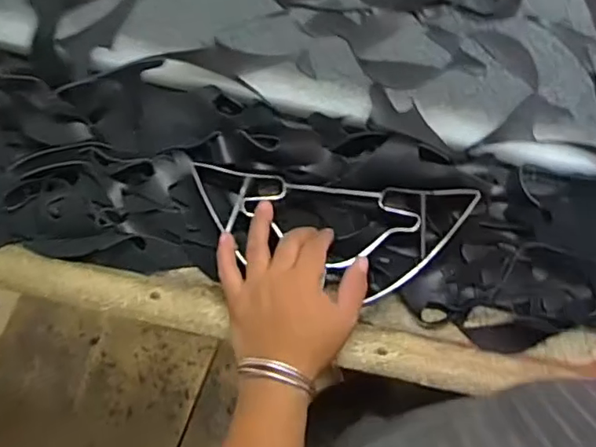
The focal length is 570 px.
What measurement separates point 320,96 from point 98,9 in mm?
247

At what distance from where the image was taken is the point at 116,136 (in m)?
0.564

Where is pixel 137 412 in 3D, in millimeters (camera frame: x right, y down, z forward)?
(-374, 438, 1382)

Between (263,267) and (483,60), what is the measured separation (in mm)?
300

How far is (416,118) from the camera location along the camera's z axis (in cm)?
54.1

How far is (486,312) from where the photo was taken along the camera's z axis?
519 millimetres

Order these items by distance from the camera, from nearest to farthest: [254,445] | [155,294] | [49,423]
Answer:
1. [254,445]
2. [155,294]
3. [49,423]

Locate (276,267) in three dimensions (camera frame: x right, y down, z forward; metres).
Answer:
(-0.017, 0.036, 0.475)

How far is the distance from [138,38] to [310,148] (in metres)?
0.206

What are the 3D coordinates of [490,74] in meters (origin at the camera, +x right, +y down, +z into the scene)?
(0.191, -0.148, 0.543)

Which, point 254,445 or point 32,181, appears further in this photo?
point 32,181

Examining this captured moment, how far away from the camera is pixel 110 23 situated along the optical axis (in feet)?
1.894

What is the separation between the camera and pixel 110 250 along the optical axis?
53.5cm

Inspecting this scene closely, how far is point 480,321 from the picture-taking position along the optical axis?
0.519 m

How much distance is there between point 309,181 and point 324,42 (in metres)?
0.142

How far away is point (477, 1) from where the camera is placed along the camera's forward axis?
1.814 feet

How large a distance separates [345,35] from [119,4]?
0.773 ft

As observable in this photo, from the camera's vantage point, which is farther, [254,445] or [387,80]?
[387,80]

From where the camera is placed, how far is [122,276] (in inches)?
20.54

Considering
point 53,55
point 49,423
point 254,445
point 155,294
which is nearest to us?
point 254,445

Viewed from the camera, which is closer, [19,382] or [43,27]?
[43,27]

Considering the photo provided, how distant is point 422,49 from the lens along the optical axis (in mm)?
551

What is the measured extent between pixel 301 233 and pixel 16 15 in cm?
38.2
